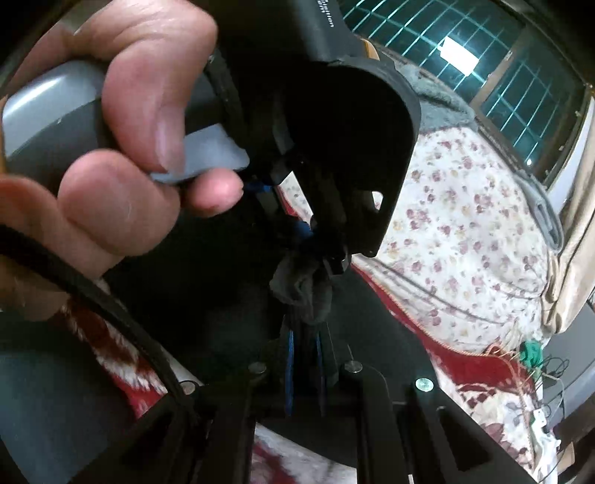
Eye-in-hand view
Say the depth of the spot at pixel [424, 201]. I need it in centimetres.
47.5 cm
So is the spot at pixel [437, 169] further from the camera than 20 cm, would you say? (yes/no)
Yes
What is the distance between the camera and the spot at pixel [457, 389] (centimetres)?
34.4 cm
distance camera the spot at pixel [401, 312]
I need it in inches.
17.4 in
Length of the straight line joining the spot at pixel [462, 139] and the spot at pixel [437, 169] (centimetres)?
14.4 cm
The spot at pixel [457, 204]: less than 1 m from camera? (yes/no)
Yes
